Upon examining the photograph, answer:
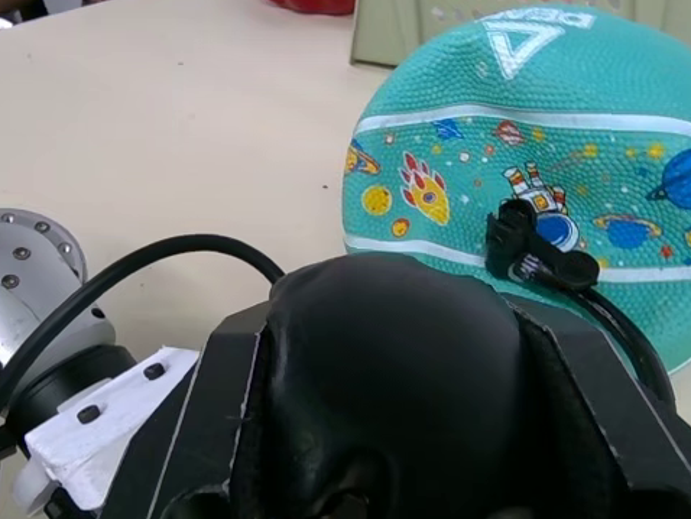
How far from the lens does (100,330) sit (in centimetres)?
21.2

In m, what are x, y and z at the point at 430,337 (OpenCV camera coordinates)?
(0.010, 0.010, 0.069)

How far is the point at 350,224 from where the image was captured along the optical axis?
0.799 feet

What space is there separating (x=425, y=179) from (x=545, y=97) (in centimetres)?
5.3

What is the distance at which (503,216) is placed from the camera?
7.69 inches

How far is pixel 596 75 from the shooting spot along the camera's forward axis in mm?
188

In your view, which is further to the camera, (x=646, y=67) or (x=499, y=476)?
(x=646, y=67)

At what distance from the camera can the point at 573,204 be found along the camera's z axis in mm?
197

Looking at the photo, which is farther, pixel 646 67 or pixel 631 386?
pixel 646 67

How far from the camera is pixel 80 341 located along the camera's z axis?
204 mm

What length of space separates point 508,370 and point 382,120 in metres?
0.180

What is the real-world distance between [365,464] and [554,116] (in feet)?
0.541

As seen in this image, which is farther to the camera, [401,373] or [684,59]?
[684,59]

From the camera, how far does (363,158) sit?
0.784ft

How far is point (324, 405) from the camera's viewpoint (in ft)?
0.211

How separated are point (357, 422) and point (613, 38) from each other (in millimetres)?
188

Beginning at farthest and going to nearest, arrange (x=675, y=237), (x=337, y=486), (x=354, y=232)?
(x=354, y=232), (x=675, y=237), (x=337, y=486)

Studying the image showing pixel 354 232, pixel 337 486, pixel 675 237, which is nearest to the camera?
pixel 337 486

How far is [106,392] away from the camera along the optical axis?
16.2 cm

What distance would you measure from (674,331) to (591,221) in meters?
0.048

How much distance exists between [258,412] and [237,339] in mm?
11

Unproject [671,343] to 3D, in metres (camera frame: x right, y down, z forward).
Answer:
(0.114, 0.029, 0.196)

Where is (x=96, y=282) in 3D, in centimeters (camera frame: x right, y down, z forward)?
(-7.9, 0.7, 17.5)
